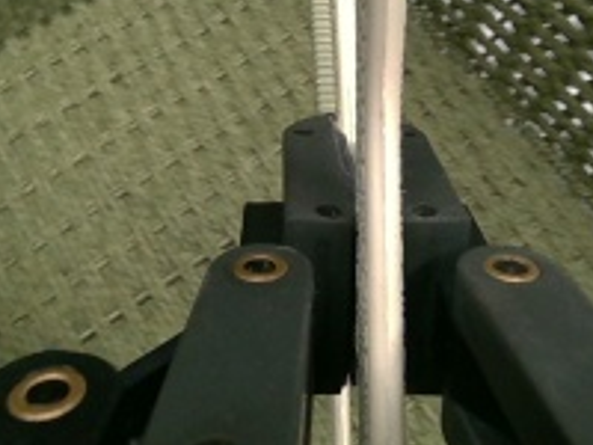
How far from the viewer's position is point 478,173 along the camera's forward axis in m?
0.285

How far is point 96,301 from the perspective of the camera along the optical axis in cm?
26.6

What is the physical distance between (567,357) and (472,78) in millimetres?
256

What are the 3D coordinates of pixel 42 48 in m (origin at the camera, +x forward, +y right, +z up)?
(0.303, -0.121, 0.083)

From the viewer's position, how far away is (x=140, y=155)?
11.28 inches

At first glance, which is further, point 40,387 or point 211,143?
point 211,143

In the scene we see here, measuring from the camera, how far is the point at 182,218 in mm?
278

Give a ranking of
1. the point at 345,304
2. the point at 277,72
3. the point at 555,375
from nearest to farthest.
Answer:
the point at 555,375
the point at 345,304
the point at 277,72

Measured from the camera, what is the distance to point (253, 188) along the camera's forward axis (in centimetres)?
28.2

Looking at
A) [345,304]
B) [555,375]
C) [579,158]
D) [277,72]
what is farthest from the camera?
[277,72]

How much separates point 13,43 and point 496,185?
237 millimetres

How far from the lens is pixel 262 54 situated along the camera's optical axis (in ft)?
0.998

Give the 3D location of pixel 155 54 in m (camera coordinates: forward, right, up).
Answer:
(0.304, -0.067, 0.081)

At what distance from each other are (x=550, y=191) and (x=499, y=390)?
0.235 meters

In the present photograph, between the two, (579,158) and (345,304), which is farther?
(579,158)

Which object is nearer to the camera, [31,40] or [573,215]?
[573,215]

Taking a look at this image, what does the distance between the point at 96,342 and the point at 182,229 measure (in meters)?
0.056

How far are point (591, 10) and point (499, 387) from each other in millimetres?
195

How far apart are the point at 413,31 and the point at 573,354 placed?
26.8cm

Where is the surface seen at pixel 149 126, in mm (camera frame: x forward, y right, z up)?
(291, -67, 44)

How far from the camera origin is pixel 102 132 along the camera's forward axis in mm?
290

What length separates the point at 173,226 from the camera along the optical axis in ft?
0.907

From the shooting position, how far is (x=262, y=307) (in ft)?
0.236
